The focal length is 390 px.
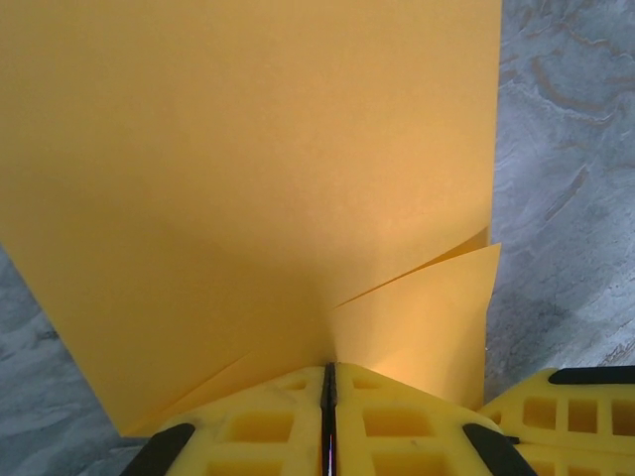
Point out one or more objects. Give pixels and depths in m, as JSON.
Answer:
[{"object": "paper", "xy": [249, 178], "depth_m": 0.069}]

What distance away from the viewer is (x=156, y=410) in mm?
72

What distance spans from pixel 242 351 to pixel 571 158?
0.381ft

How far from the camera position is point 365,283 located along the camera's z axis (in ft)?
0.29

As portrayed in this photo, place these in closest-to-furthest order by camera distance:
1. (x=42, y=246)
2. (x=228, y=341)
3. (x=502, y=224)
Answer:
(x=42, y=246) < (x=228, y=341) < (x=502, y=224)

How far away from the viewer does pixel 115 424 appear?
0.07 meters

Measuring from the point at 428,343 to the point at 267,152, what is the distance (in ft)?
0.24

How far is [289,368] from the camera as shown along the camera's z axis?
0.09 m

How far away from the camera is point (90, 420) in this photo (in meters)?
0.07

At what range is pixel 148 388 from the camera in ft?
0.23

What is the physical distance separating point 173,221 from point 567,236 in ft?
0.44

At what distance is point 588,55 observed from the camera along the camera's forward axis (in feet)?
0.37

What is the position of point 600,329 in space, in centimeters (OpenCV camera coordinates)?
(13.1, 4.3, 18.0)

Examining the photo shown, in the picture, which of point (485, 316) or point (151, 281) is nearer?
point (151, 281)

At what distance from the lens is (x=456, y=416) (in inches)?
2.53

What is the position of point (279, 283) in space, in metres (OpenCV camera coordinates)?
(-0.009, 0.009, 0.078)

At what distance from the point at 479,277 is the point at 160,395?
89 millimetres
